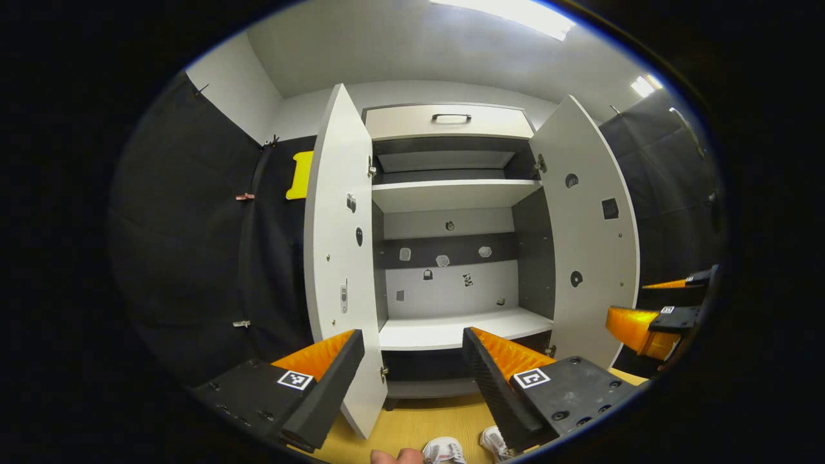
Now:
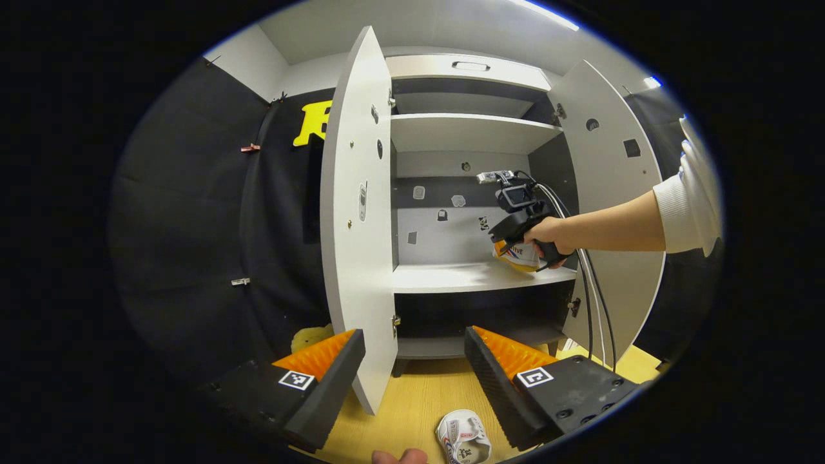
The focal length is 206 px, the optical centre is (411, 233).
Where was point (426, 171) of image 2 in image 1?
[411, 232]
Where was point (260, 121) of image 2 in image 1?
[253, 167]
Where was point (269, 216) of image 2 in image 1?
[266, 265]
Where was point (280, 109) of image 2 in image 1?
[272, 154]
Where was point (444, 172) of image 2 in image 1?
[429, 232]
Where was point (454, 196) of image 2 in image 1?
[438, 256]
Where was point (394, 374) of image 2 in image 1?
[386, 408]
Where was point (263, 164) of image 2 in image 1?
[258, 214]
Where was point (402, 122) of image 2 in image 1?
[385, 190]
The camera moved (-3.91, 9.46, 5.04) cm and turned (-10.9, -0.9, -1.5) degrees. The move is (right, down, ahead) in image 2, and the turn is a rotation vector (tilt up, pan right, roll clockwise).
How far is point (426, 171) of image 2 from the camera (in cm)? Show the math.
In image 1: (411, 232)
Lens distortion: too large to triangulate
Depth ≈ 68.5 cm
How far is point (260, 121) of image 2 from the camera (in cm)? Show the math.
In image 1: (253, 167)
Lens distortion: too large to triangulate
Depth ≈ 76.0 cm
